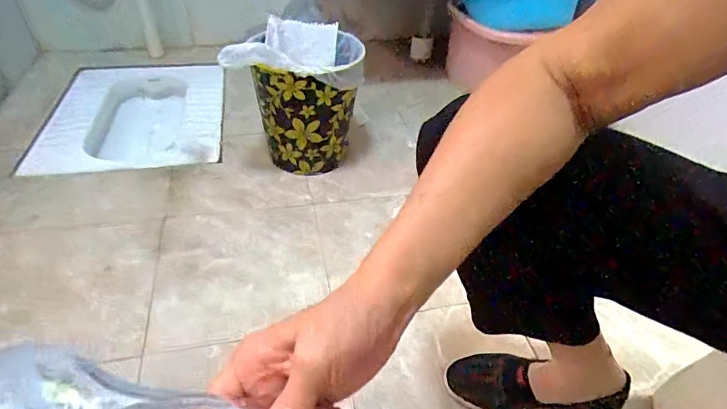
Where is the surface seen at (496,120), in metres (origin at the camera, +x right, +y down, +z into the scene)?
(0.096, -0.061, 0.317)

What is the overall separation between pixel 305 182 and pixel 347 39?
33.9cm

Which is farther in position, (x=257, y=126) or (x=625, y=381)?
(x=257, y=126)

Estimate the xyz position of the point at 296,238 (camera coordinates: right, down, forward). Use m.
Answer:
(-0.137, 0.068, 0.881)

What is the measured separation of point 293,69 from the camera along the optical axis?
2.714ft

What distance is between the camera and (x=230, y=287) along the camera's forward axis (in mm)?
773

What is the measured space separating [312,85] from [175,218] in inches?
15.08

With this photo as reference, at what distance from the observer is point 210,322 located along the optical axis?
0.709m

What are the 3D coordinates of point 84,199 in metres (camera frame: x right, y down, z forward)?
(-0.577, -0.010, 0.893)

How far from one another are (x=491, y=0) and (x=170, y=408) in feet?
3.839

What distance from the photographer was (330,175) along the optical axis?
103.2 centimetres

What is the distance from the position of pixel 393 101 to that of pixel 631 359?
86.5 cm

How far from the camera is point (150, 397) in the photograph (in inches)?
9.04

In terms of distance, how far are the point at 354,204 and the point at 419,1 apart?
0.757 metres

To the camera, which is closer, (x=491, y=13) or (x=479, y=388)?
(x=479, y=388)

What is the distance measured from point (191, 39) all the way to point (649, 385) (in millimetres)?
2309

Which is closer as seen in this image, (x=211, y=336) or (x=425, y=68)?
(x=211, y=336)

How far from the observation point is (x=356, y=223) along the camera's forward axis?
3.040 ft

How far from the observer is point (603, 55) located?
0.984ft

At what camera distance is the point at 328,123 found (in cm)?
94.6

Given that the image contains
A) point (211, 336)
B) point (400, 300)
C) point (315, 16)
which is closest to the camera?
point (400, 300)

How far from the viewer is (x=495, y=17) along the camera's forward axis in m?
1.155

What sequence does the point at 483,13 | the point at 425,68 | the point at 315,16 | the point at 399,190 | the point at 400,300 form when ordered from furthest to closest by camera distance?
1. the point at 315,16
2. the point at 425,68
3. the point at 483,13
4. the point at 399,190
5. the point at 400,300
